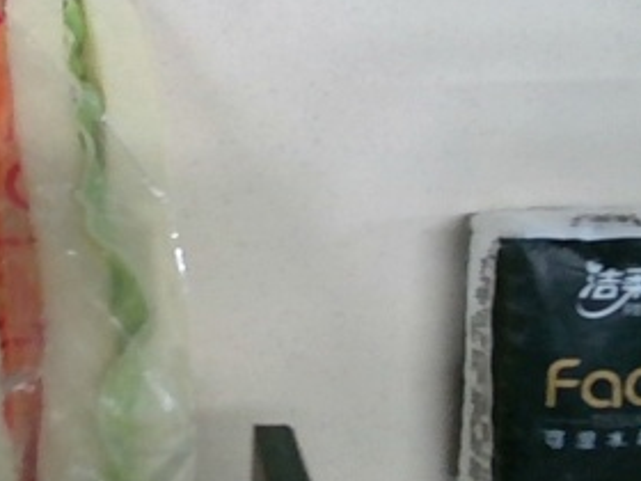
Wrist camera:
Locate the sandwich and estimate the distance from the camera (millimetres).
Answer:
[33, 333], 136 mm
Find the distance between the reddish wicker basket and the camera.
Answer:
This photo doesn't show any reddish wicker basket.
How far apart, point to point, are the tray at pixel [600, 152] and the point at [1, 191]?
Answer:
I can't tell, because I don't see any tray.
